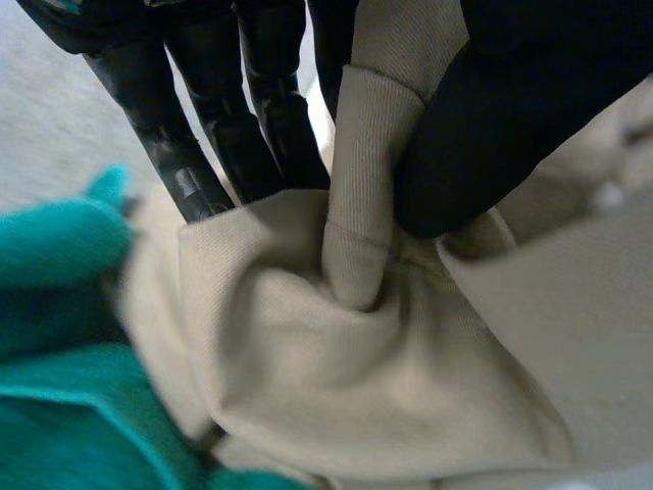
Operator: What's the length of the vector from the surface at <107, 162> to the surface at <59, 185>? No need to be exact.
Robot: The distance from the surface at <107, 162> to the surface at <59, 185> is 6 cm.
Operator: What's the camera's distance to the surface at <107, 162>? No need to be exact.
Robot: Looking through the camera, the surface at <107, 162> is about 45 cm away.
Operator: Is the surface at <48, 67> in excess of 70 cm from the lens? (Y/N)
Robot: N
